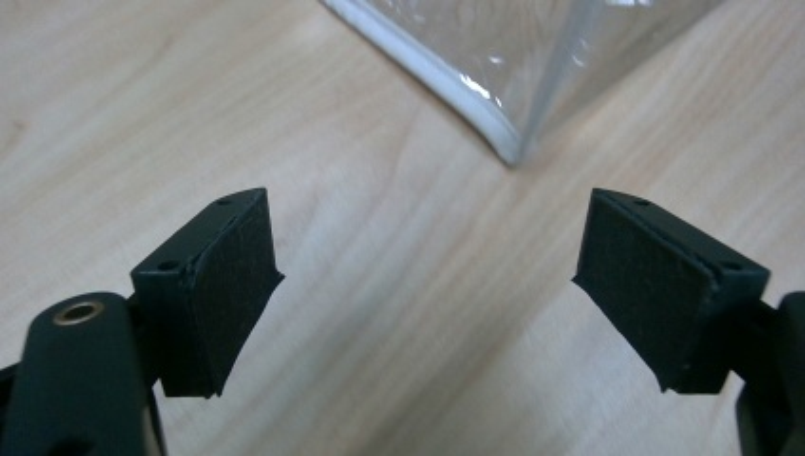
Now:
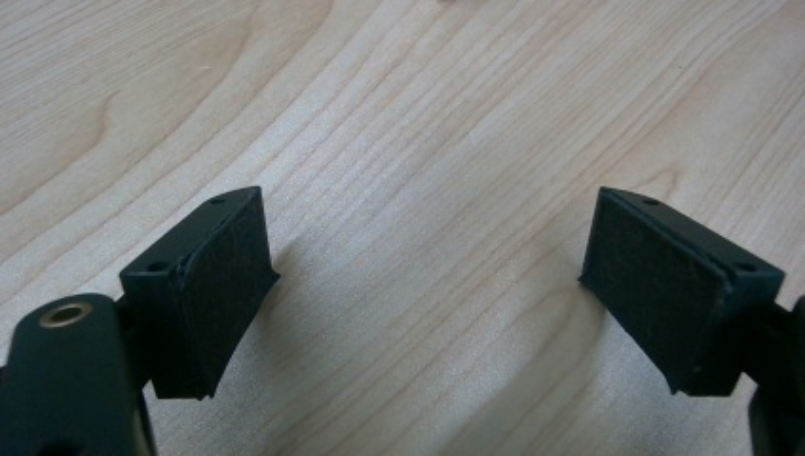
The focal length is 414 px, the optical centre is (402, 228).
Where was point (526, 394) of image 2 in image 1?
out of view
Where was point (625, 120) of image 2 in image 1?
hidden
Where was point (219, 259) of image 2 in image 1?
on the gripper
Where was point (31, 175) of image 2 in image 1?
hidden
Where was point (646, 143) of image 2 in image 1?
hidden
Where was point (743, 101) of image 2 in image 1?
[787, 269]
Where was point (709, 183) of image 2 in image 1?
hidden
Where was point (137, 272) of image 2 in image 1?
on the gripper
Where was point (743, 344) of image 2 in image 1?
on the gripper
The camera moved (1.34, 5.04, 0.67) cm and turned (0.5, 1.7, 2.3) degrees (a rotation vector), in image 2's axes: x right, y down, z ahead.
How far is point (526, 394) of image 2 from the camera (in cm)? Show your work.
Same point in image 1: out of view, so can't triangulate
Depth: about 9.7 cm
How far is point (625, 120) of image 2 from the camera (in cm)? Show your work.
Same point in image 1: hidden, so can't triangulate
Depth: about 12.8 cm
